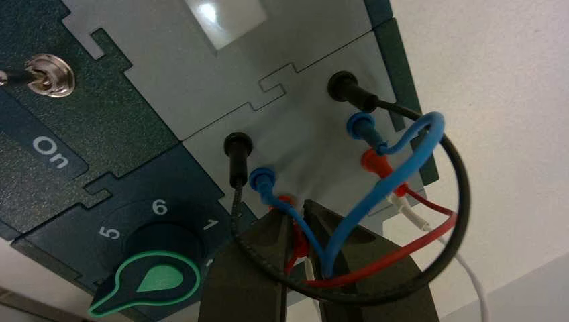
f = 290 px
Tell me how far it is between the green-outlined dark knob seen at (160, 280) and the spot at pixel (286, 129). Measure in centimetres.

Around 10 centimetres.

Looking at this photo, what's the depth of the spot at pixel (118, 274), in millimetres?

Around 139 millimetres.

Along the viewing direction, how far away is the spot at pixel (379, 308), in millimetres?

Around 69 millimetres.

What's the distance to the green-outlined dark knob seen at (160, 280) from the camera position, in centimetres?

Around 15 centimetres.

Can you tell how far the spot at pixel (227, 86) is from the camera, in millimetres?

Around 124 millimetres.

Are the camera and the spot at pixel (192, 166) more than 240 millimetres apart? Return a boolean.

False

